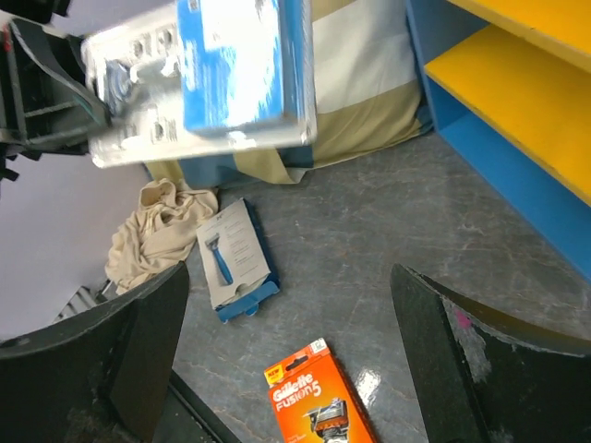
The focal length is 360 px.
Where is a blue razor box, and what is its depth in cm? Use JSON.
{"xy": [243, 46], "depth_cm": 19.5}
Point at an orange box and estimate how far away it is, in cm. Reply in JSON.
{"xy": [317, 410], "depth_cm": 43.9}
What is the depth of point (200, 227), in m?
0.699
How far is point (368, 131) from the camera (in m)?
0.593
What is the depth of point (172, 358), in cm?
12.8
